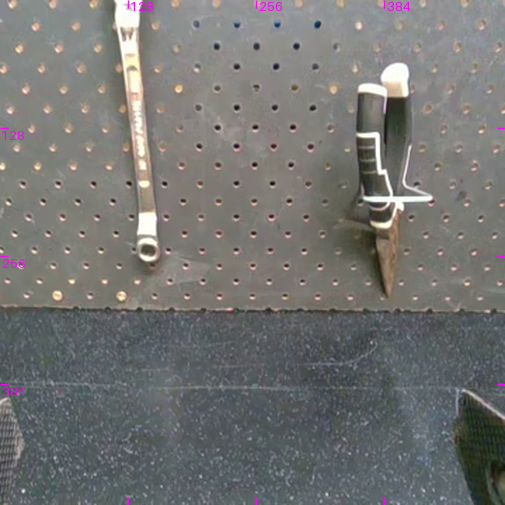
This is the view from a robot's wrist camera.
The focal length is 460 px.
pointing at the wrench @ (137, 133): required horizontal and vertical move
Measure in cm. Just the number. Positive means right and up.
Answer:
-7.5, +0.9
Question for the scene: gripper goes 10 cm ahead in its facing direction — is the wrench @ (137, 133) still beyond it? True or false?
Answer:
true
